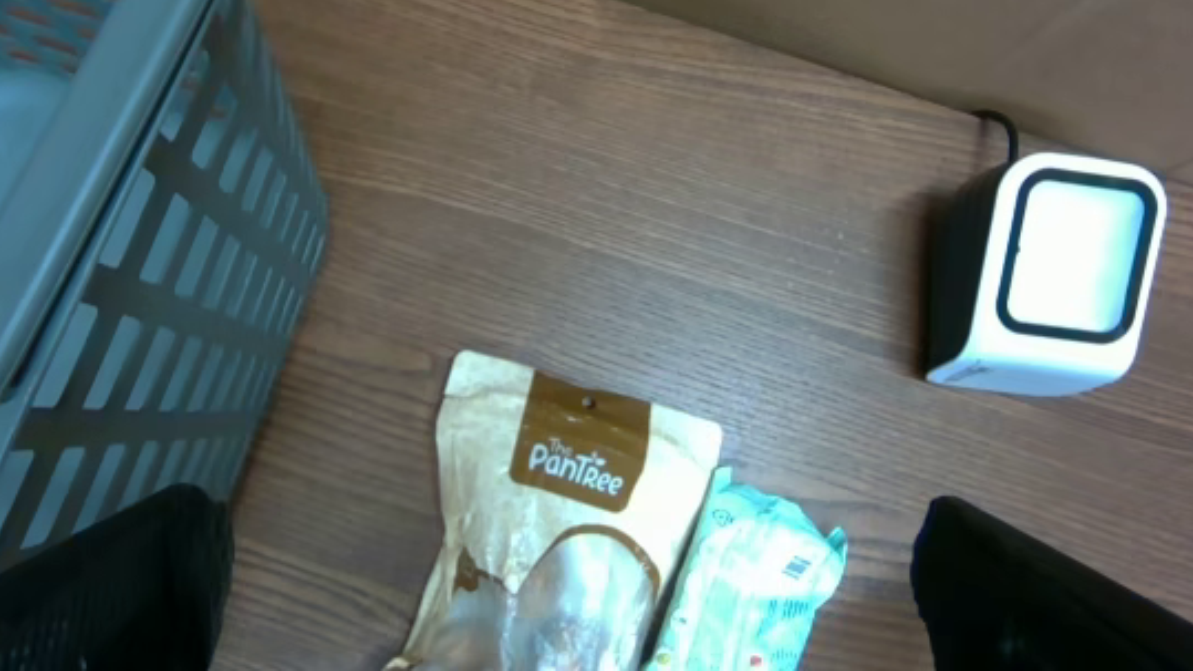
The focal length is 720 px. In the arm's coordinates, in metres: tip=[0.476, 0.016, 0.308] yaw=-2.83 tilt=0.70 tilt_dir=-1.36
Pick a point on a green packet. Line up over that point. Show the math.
Green packet: at (764, 568)
Spot straight below the gripper: (516, 472)
Error right in the image ≈ 0.130 m
Error up in the image ≈ -0.048 m
Image right, in the arm's axes = (cos(yaw), sin(yaw)) = (cos(-2.83), sin(-2.83)) = (-0.952, -0.307)
Image up, in the arm's axes = (-sin(yaw), cos(yaw)) = (0.307, -0.952)
Move = error right × image right + error up × image up = 0.130 × (-0.952, -0.307) + (-0.048) × (0.307, -0.952) = (-0.138, 0.006) m
Goal = tip + move = (0.476, 0.016) + (-0.138, 0.006) = (0.338, 0.022) m
Length of the move = √((-0.138)² + 0.006²) = 0.138 m
Lined up to begin with (within 0.02 m)? 0.138 ≥ 0.02, so no
